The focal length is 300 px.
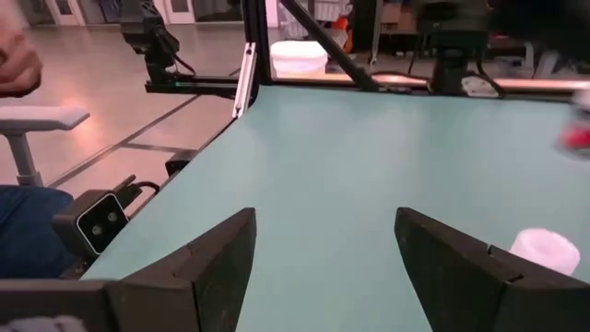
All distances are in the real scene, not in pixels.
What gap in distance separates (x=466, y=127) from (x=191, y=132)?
2255 millimetres

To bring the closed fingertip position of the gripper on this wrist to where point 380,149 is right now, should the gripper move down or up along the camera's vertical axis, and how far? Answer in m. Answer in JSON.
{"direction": "up", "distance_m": 0.043}

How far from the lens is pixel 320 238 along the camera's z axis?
27.9cm

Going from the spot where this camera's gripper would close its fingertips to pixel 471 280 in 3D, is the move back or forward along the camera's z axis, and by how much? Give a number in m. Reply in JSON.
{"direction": "back", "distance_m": 0.043}

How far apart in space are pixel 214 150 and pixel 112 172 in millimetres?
1854

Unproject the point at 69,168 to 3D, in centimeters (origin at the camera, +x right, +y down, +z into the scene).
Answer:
(-153.3, 0.6, 199.7)

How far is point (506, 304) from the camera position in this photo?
0.057m

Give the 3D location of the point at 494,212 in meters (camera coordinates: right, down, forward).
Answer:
(0.201, 0.046, 0.300)

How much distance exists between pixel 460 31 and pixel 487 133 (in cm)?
17.3

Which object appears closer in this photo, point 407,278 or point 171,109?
point 407,278

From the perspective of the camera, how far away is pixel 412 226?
0.303ft

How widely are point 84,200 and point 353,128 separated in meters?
0.358

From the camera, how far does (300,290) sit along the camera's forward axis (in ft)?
0.765

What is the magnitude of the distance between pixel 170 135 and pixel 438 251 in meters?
2.535

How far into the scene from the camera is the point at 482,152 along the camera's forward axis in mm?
398

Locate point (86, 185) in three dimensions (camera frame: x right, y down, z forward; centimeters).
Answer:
(-129.0, 11.3, 181.4)

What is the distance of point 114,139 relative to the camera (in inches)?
92.11

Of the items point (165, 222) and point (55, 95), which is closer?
point (165, 222)

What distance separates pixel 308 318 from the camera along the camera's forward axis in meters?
0.213

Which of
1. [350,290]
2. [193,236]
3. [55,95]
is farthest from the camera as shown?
[55,95]

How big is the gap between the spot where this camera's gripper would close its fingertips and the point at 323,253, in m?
0.165

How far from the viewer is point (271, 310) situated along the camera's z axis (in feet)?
0.718

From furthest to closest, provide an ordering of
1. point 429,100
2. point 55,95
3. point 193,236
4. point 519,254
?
point 55,95 → point 429,100 → point 193,236 → point 519,254

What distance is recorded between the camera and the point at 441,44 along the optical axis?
1.642ft

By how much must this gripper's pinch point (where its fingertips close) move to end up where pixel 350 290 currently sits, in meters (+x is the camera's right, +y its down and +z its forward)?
(0.032, 0.077, 0.123)

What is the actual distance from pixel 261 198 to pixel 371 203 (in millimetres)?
120

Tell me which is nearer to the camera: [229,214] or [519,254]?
[519,254]
